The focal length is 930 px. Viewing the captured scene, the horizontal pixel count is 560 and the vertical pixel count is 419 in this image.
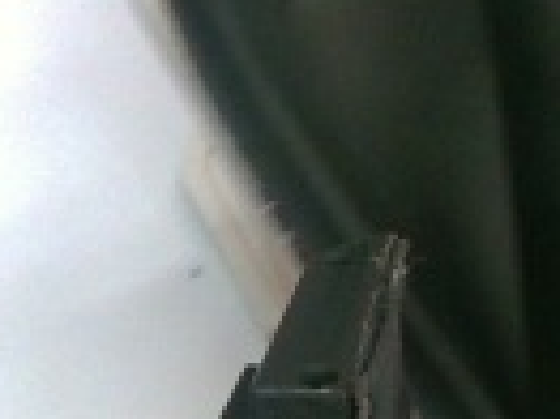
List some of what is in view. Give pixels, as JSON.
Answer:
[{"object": "racked flip-flop", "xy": [557, 134]}]

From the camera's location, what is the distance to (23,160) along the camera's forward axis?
374 millimetres

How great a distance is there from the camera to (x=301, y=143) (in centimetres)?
13.6

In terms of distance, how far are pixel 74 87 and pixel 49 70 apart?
0.012 meters

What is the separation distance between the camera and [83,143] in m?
0.375

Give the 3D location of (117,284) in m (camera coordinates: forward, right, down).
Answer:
(0.359, -0.058, 0.028)

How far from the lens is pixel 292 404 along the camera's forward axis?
0.245 ft

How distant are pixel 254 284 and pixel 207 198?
37 millimetres

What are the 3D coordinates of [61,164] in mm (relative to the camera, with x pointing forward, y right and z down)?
(373, -79, -16)

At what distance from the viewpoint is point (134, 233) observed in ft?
1.196

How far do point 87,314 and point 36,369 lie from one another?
26 millimetres

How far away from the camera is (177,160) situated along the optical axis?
0.372m

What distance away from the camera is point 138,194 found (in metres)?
0.369

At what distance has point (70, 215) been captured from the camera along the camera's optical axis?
0.367 metres

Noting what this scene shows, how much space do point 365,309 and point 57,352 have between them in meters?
0.282
